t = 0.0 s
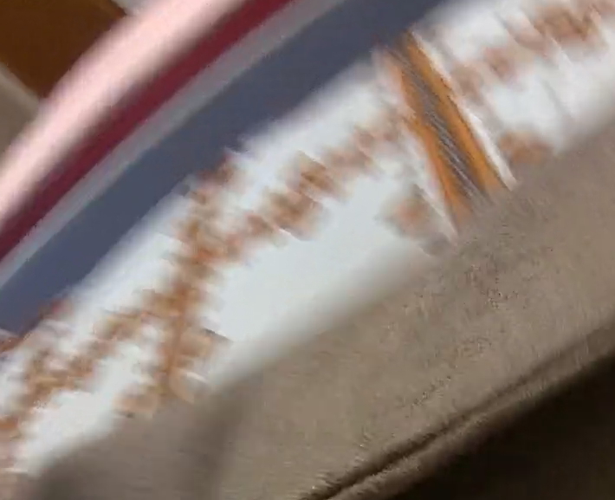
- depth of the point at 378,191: 34.8 cm
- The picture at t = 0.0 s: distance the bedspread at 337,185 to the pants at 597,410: 24.9 cm
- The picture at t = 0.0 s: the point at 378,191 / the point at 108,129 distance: 90.6 cm
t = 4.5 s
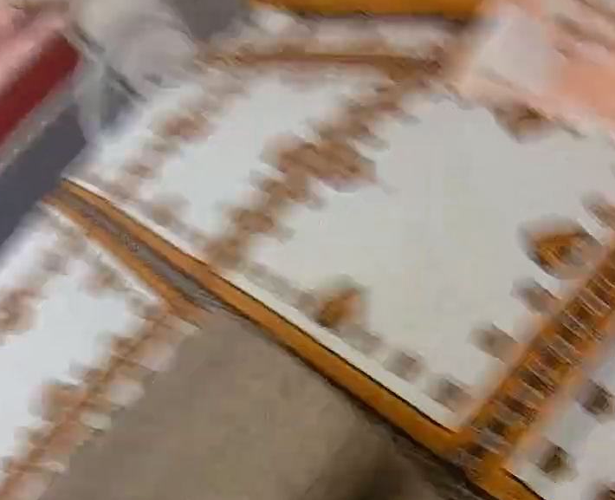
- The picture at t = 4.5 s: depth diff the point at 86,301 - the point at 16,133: -67.8 cm
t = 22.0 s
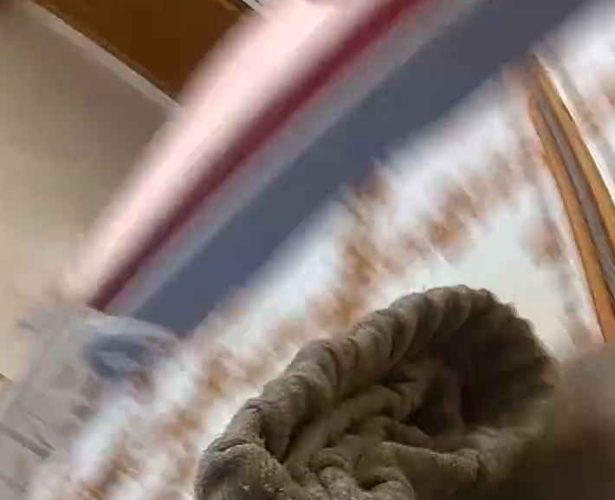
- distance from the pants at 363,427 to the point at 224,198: 119.4 cm
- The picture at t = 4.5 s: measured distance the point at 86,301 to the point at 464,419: 29.2 cm
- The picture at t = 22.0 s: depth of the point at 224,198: 132.1 cm
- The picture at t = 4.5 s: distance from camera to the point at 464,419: 21.7 cm
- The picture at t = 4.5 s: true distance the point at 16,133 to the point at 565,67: 103.4 cm
